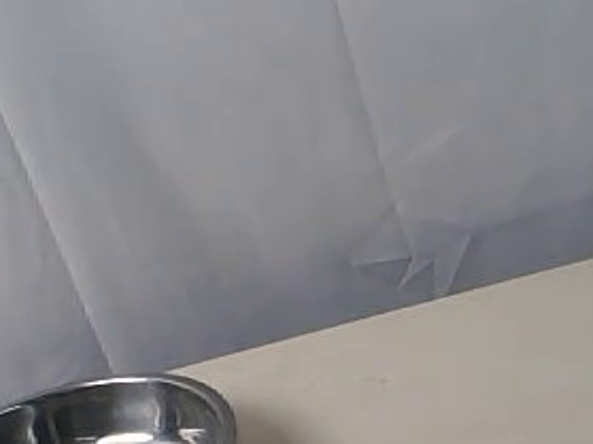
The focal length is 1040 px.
Not the pixel distance, the real one: how far is point (589, 79) from point (9, 83) (millimeters)? No need to be exact. Tell me briefly.
About 387mm apart.
What is the distance between the camera and point (166, 143) (millimeters)? No need to be exact. Answer in a sentence.
It's 727mm away.
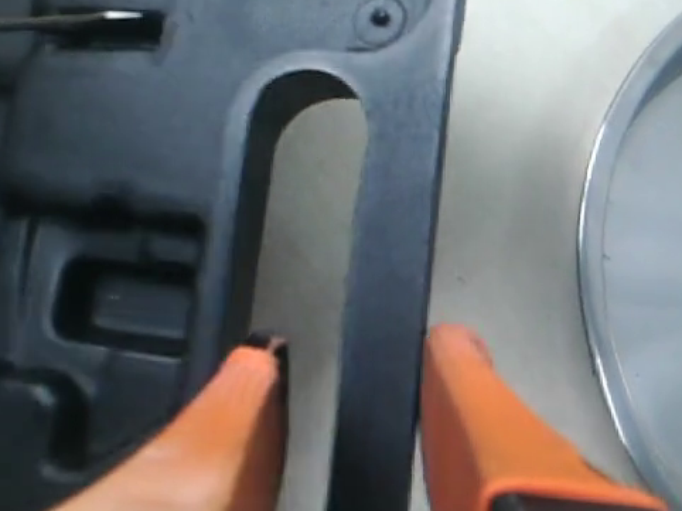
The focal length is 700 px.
Not the pixel distance, the real one: how far is point (558, 50) from point (314, 9) (millimeters)? No need to be exact. Tell me briefly.
About 175mm apart.
What is the distance between the camera and point (188, 372) (millimeters)? No need to be exact. Answer in a sentence.
It's 119mm away.
